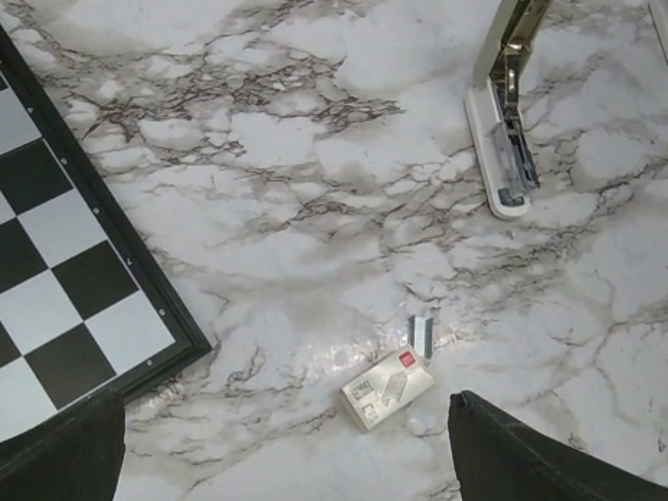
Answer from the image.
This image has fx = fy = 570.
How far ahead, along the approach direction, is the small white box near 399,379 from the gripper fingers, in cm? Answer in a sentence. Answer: Ignoring sideways offset, the small white box near 399,379 is ahead of the fingertips along the gripper's axis by 12 centimetres.
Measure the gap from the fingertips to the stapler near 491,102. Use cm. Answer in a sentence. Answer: Distance from the claw tips to the stapler near 491,102 is estimated at 33 centimetres.
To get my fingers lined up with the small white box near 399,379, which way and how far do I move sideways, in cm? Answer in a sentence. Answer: The lateral shift required before the jaws line up with the small white box near 399,379 is 6 centimetres to the right.
